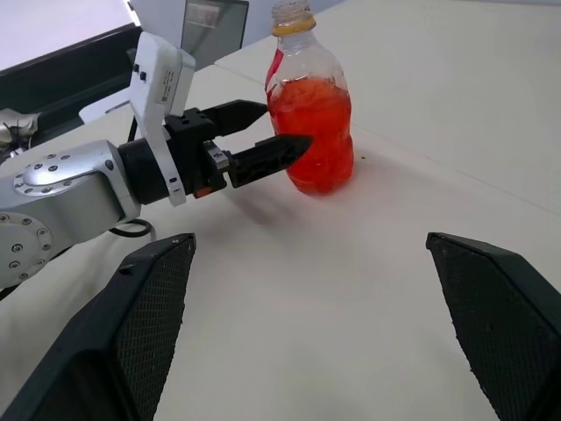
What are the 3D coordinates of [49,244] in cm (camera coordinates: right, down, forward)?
(-15.0, 2.2, 22.3)

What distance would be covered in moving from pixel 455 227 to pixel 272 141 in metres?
0.155

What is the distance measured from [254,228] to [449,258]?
0.747 ft

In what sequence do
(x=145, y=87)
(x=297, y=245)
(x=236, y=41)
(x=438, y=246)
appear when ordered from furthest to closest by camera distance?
1. (x=236, y=41)
2. (x=297, y=245)
3. (x=145, y=87)
4. (x=438, y=246)

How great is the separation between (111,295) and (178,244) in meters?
0.027

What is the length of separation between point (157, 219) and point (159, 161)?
0.133m

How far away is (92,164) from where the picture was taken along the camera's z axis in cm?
23.0

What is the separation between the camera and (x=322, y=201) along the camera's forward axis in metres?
0.317

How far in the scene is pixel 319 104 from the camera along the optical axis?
26.1 cm

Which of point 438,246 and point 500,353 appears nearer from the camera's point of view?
point 500,353

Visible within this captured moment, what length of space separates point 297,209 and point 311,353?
0.135m

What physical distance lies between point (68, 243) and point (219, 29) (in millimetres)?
804

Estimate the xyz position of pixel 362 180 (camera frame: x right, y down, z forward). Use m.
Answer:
(0.079, -0.029, 0.325)

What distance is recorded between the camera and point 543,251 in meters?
0.234

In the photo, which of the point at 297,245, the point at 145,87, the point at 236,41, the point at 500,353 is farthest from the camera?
the point at 236,41

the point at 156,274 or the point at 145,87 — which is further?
the point at 145,87

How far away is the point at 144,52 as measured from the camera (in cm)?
21.2

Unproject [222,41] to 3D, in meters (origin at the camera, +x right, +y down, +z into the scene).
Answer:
(-0.143, -0.431, 0.871)

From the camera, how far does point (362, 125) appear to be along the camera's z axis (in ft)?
1.269

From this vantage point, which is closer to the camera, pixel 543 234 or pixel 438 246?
pixel 438 246

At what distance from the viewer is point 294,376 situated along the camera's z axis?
208 mm

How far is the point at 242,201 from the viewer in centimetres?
34.0

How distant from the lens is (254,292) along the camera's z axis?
261mm
